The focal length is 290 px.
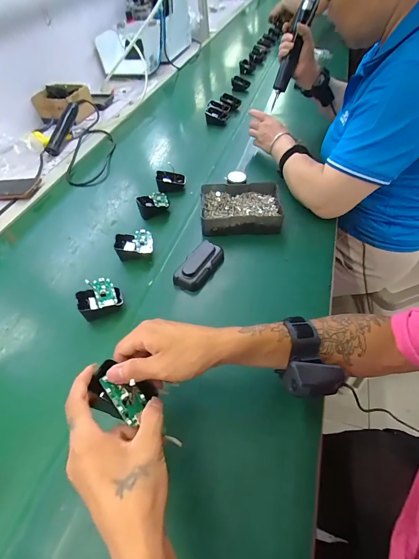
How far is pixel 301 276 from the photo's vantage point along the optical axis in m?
0.571

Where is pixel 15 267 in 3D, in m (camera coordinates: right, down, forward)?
(-0.467, -0.029, 0.710)

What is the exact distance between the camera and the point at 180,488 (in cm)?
36.1

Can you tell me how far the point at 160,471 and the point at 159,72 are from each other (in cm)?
158.6

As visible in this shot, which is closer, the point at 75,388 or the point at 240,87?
the point at 75,388

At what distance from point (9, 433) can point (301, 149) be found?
884mm

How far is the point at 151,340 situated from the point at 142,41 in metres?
1.352

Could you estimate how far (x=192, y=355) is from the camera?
0.971 feet

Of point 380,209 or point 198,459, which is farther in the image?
point 380,209

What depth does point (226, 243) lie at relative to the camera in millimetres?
567

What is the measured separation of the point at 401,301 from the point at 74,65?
1.416m

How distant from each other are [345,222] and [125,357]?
1.894 feet

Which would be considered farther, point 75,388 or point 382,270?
point 382,270

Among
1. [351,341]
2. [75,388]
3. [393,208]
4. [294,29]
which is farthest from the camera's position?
[294,29]

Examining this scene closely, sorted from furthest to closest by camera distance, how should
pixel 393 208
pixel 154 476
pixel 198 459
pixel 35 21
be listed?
1. pixel 35 21
2. pixel 393 208
3. pixel 198 459
4. pixel 154 476

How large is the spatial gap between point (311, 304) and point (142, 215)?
15.93 inches

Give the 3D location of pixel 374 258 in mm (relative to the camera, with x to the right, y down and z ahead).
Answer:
(390, -51, 697)

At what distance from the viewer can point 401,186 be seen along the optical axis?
1.905 feet

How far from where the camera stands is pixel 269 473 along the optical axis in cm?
37.9

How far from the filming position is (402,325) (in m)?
0.337

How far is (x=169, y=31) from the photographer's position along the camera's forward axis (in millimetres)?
1392

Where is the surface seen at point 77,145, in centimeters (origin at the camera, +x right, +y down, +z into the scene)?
(-41.2, -41.6, 91.8)

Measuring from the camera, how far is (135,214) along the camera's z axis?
0.663 meters
